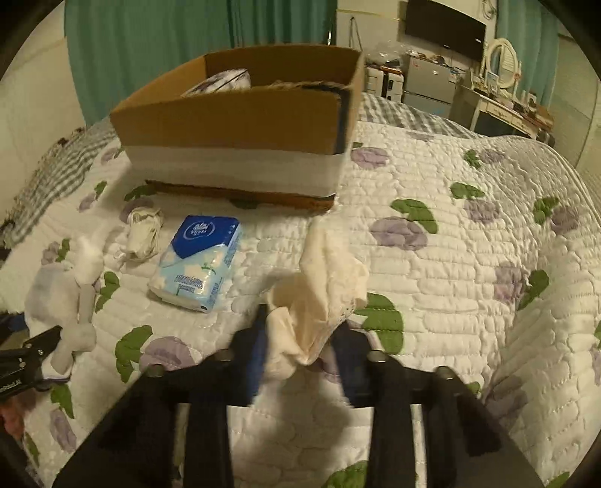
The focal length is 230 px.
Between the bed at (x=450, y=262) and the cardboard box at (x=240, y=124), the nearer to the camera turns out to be the cardboard box.
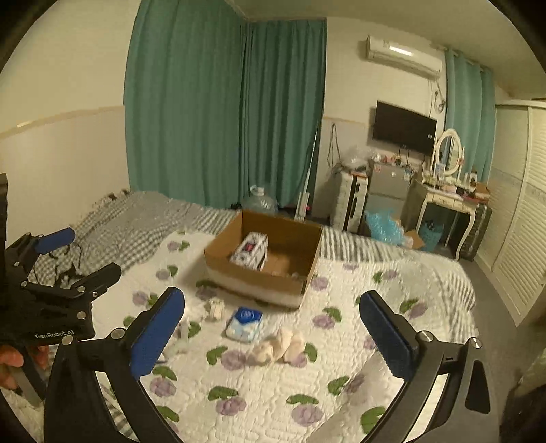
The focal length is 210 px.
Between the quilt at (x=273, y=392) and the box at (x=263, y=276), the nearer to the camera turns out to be the quilt.
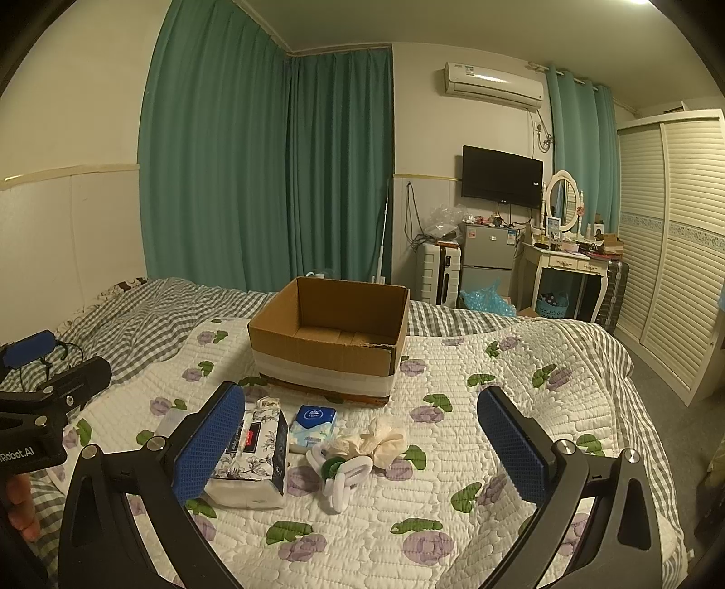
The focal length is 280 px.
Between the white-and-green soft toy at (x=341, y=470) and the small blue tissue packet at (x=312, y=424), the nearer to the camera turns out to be the white-and-green soft toy.
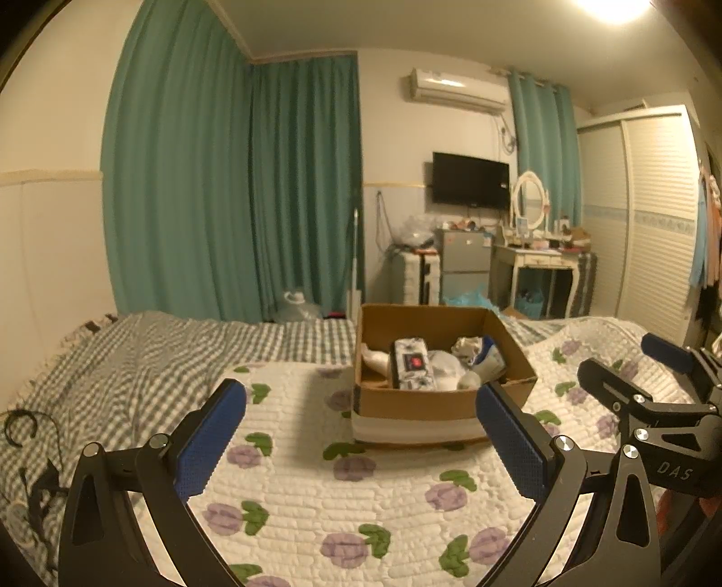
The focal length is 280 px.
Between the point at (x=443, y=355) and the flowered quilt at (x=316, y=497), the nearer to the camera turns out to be the flowered quilt at (x=316, y=497).
